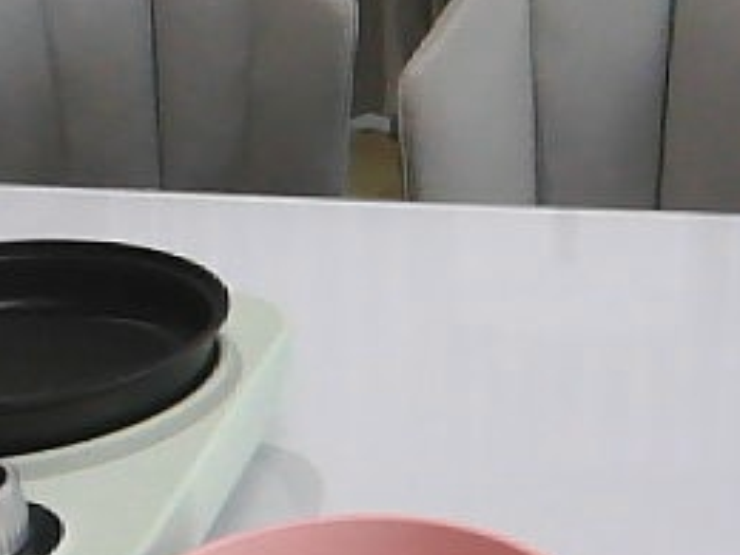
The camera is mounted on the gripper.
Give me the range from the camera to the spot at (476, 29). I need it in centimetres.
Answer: 131.9
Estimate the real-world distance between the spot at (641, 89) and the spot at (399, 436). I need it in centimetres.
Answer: 82.7
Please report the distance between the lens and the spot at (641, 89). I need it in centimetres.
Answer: 134.7
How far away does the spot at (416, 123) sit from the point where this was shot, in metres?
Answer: 1.296
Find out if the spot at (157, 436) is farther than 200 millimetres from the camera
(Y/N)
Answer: Y.
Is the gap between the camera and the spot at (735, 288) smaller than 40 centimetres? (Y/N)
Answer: N.
